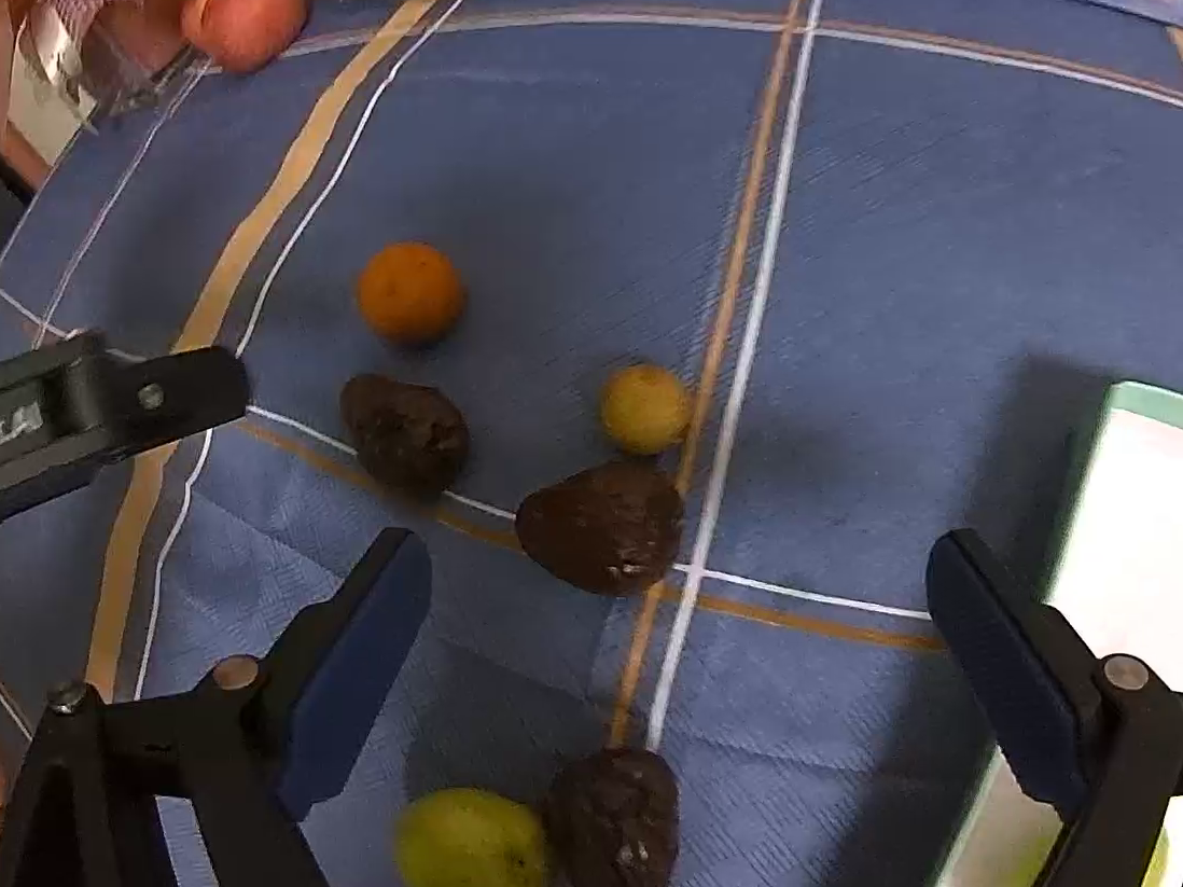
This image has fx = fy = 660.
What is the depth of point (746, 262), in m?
0.209
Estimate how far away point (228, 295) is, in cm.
24.5
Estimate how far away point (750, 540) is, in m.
0.172
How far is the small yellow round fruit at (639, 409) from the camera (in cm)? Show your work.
Physical size ≈ 2.5 cm
Edge pixels: (600, 409), (692, 409)
Size in the image = 692 - 600 = 92 px
Distance from the camera = focal length × physical size / size in the image = 660 × 2.5 / 92 = 17.9 cm
